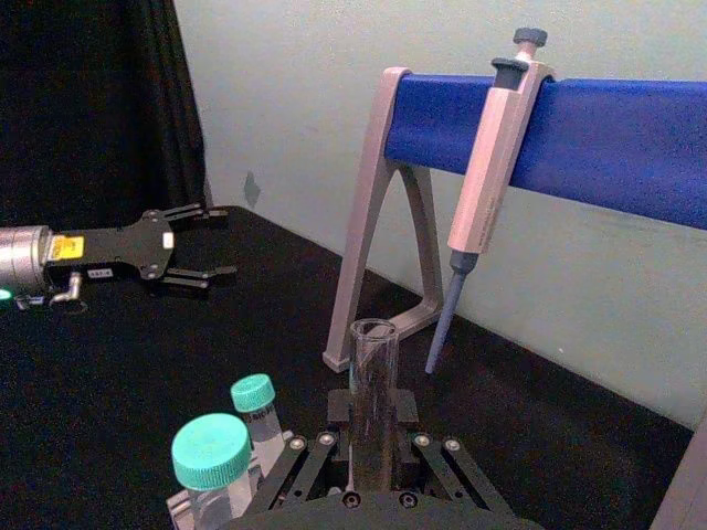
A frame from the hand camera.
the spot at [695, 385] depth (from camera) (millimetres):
349
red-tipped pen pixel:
No red-tipped pen in view
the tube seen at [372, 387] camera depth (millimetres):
140
